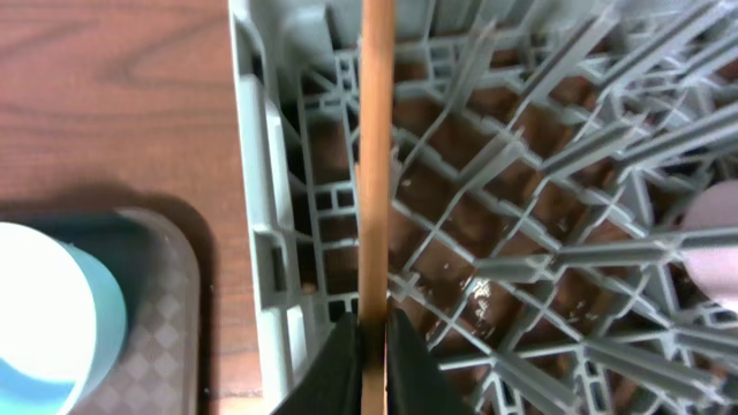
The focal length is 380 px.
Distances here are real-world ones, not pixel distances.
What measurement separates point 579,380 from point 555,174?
0.12 meters

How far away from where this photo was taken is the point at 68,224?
0.806 ft

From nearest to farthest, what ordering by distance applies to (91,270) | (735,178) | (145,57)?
(91,270) < (735,178) < (145,57)

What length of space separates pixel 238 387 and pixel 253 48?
0.20 m

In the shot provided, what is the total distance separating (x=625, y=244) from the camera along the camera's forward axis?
170 millimetres

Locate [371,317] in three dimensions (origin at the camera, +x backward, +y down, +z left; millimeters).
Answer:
(-87, 26, -1)

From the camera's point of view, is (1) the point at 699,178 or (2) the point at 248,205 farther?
(1) the point at 699,178

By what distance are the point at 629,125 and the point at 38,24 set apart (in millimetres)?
385

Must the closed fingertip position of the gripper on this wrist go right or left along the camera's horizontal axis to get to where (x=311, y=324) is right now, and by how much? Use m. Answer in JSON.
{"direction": "left", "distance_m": 0.026}

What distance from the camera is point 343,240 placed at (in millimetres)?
230

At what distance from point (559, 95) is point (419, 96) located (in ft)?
0.31

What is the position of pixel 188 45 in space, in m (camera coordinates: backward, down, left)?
(-0.270, -0.116, 0.128)

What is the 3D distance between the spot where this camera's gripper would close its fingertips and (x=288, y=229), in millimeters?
91

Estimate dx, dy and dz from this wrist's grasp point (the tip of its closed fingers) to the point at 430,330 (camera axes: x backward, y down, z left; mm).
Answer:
(-129, 40, -39)

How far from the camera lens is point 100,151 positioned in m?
0.26

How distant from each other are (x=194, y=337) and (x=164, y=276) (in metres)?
0.04

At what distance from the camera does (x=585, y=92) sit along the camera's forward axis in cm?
24.5

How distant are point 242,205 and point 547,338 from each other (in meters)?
0.21

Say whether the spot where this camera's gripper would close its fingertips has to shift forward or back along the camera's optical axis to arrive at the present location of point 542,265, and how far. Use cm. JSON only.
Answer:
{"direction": "forward", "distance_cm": 5.0}

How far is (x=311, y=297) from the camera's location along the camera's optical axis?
194 millimetres

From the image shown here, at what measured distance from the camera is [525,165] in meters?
0.24

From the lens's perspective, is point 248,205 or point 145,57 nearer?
point 248,205

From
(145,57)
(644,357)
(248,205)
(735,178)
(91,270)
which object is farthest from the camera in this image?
(145,57)

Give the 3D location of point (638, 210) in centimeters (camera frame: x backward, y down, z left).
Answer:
(-22.4, 0.3, -16.5)

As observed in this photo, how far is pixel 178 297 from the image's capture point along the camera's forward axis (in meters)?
0.24

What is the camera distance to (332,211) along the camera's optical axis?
231 mm

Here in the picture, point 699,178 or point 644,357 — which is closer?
point 644,357
